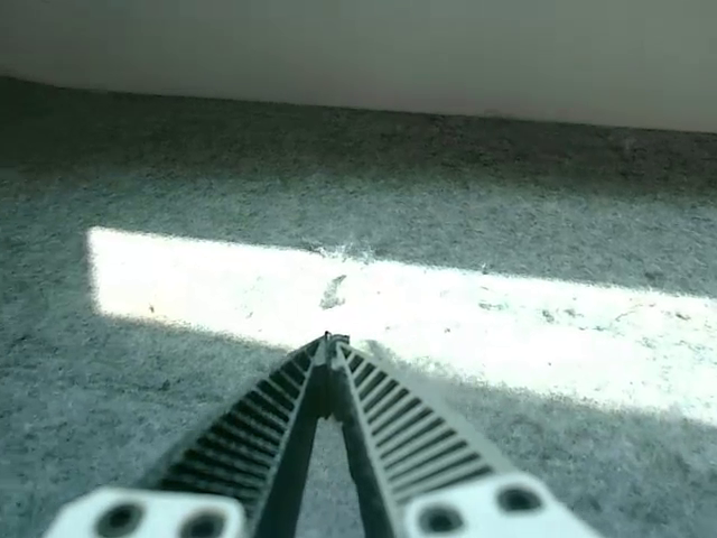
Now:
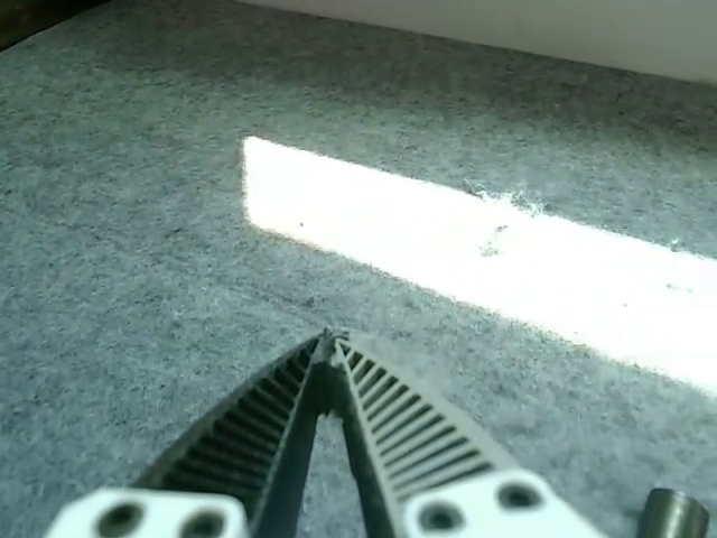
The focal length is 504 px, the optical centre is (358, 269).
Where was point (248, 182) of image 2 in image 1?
[94, 274]
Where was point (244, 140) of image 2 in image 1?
[87, 232]
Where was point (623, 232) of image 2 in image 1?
[443, 264]
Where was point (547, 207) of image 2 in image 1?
[377, 253]
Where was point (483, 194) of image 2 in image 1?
[320, 250]
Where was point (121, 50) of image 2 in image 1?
out of view
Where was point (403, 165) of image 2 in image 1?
[247, 232]
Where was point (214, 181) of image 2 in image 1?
[58, 279]
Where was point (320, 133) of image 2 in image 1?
[165, 213]
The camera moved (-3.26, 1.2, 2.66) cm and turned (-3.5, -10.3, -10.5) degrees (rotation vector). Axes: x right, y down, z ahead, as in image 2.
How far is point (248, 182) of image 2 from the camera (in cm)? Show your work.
In image 1: (94, 274)
Lens distortion: small
Corrected for the turn = (94, 274) rotated by (3.5, 10.3, 10.5) degrees = (205, 207)
Shift in x = 205 - 248 = -43 px
Pixels from centre = 205 - 358 = -153 px
Depth = (focal length · move right - pixels from centre · move ahead) / shift = (504 · (-3.26) - (-153) · 2.66) / (-43) = (-1643.04 - (-406.98)) / (-43) = -1236.06 / (-43) = 28.7 cm
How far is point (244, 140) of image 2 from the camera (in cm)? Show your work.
In image 1: (87, 232)
Lens distortion: small
Corrected for the turn = (87, 232) rotated by (3.5, 10.3, 10.5) degrees = (205, 167)
Shift in x = 205 - 244 = -39 px
Pixels from centre = 205 - 358 = -153 px
Depth = (focal length · move right - pixels from centre · move ahead) / shift = (504 · (-3.26) - (-153) · 2.66) / (-39) = (-1643.04 - (-406.98)) / (-39) = -1236.06 / (-39) = 31.7 cm
